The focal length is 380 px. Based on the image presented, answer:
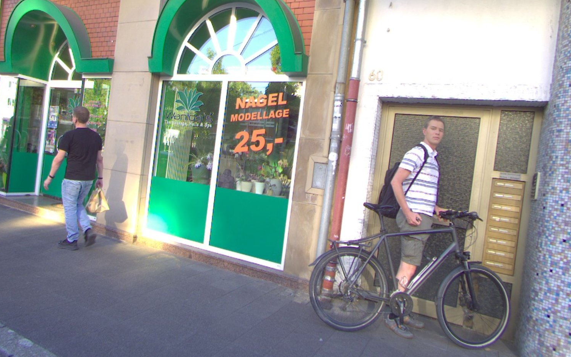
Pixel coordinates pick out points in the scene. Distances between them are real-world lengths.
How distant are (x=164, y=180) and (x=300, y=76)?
2.45 metres

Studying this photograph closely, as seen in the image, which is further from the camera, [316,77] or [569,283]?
[316,77]

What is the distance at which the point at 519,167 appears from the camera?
3.84 metres

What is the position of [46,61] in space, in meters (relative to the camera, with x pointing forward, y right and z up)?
(7.13, -4.74, 2.23)

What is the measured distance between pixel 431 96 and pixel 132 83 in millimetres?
4093

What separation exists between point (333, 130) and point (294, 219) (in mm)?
1087

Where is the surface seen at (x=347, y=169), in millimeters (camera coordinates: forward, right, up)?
(4132, 666, 91)

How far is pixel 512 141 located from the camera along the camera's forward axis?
12.7ft

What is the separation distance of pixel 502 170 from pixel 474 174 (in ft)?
0.80

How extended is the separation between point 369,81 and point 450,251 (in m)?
1.89

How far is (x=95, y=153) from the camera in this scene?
15.2 ft

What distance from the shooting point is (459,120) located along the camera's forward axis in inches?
159

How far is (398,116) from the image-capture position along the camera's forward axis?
430cm

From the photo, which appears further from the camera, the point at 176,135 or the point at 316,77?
the point at 176,135

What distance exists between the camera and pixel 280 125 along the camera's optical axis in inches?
416

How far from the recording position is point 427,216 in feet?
11.8

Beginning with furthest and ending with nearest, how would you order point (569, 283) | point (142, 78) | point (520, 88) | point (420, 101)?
point (142, 78) → point (420, 101) → point (520, 88) → point (569, 283)

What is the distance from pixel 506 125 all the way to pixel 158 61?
4265 mm

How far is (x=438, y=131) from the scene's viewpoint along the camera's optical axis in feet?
11.8

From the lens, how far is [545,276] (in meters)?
3.20

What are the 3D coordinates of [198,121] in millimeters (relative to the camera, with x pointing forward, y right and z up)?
(5124, -1204, 754)

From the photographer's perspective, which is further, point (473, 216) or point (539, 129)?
point (539, 129)

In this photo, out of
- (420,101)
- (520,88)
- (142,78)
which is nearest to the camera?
(520,88)
